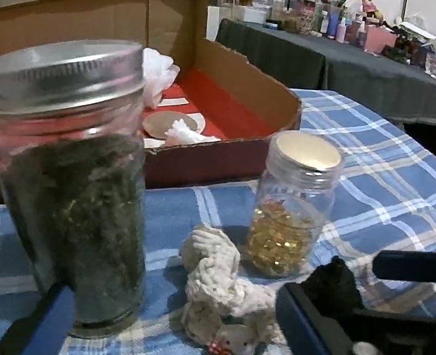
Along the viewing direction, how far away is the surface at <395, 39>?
50.6 inches
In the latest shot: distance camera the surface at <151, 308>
6.0 inches
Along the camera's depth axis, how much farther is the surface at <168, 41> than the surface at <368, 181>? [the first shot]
4.8 inches
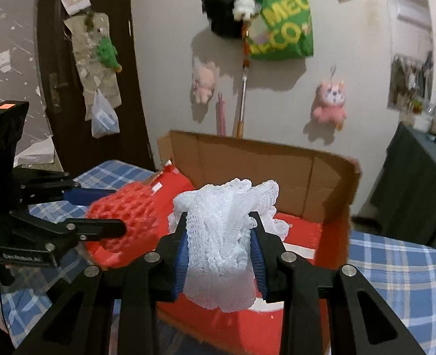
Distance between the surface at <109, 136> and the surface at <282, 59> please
50.4 inches
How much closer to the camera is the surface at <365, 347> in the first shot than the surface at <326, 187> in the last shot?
8.9 inches
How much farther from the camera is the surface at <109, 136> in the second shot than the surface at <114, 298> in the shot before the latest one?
49.5 inches
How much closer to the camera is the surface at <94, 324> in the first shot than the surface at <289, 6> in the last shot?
19.3 inches
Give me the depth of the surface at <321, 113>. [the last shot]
35.5 inches
